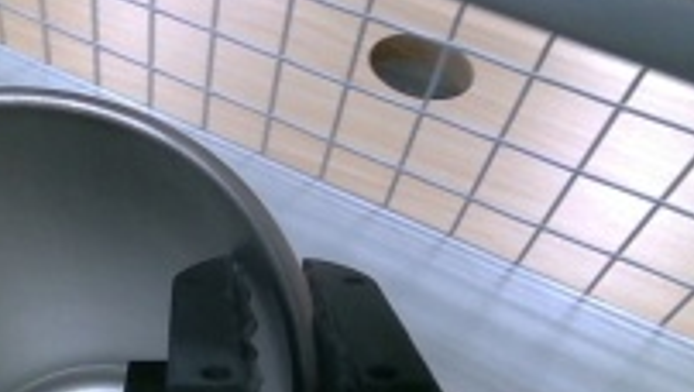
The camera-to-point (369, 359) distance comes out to 8.2 cm.
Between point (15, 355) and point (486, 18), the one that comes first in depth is point (15, 355).
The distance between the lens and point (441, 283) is 26.3 cm.
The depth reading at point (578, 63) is 38.9 cm.
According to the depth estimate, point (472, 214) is 29.9 cm from the camera.
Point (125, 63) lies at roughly 32.7 cm from the camera.
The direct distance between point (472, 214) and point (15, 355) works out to 18.6 cm.
